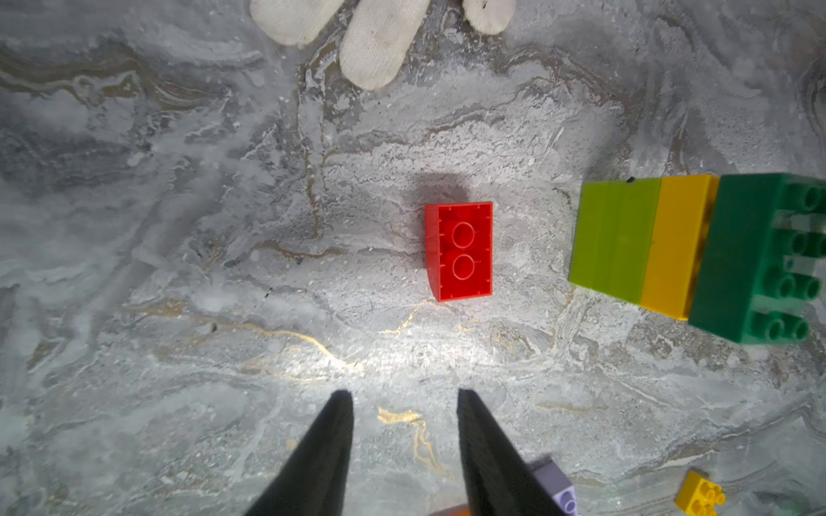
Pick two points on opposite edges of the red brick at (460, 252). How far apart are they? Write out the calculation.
Physical span ≈ 4.8 cm
Endpoints: (458, 204), (462, 299)
Span in pixels = √((462 - 458)² + (299 - 204)²) = 95 px
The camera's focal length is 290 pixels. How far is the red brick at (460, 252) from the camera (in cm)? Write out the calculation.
Depth = focal length × physical span / span in pixels = 290 × 4.8 / 95 = 14.7 cm
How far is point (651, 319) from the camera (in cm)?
22.2
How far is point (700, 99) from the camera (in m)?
0.21
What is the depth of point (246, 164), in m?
0.14
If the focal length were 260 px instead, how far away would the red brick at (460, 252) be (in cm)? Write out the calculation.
Depth = focal length × physical span / span in pixels = 260 × 4.8 / 95 = 13.1 cm
